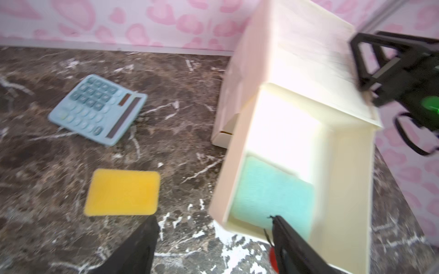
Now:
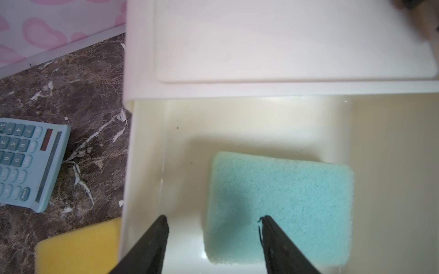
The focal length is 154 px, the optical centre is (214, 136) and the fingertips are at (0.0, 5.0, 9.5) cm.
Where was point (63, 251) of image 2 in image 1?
[114, 182]
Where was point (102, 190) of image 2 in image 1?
[148, 150]
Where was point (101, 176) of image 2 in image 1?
[150, 140]
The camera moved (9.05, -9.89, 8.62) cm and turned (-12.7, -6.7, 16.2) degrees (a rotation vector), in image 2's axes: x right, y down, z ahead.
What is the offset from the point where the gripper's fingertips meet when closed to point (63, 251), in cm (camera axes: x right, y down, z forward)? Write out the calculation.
Same point in image 1: (114, 182)
Lens distortion: small
Corrected for the turn = (114, 182) rotated by (12.7, 6.7, -16.2) degrees = (152, 166)
Parallax in x = 152 - 63 = 89 px
Pixels from centre = 152 - 214 = -62 px
Depth = (focal length × move right - pixels from centre × move ahead) / parallax = (154 × 9.05 - (-62) × 8.62) / 89 = (1393.7 - (-534.44)) / 89 = 1928.14 / 89 = 21.7 cm
Right of the camera ≈ -21.4 cm
Down from the camera ≈ 15.3 cm
Offset = (right, down, depth) - fingertips = (-21.4, 15.3, 21.7) - (0.0, 5.0, 9.5) = (-21.4, 10.3, 12.2) cm
Would closing now pinch that exact spot? no
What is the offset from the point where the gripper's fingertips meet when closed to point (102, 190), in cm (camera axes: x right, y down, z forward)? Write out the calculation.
Same point in image 1: (148, 150)
Lens distortion: small
Corrected for the turn = (148, 150) rotated by (12.7, 6.7, -16.2) degrees = (170, 131)
Parallax in x = 170 - 102 = 68 px
Pixels from centre = 170 - 214 = -44 px
Depth = (focal length × move right - pixels from centre × move ahead) / parallax = (154 × 9.05 - (-44) × 8.62) / 68 = (1393.7 - (-379.28)) / 68 = 1772.98 / 68 = 26.1 cm
Right of the camera ≈ -19.0 cm
Down from the camera ≈ 8.5 cm
Offset = (right, down, depth) - fingertips = (-19.0, 8.5, 26.1) - (0.0, 5.0, 9.5) = (-19.0, 3.5, 16.6) cm
Would closing now pinch that exact spot? no
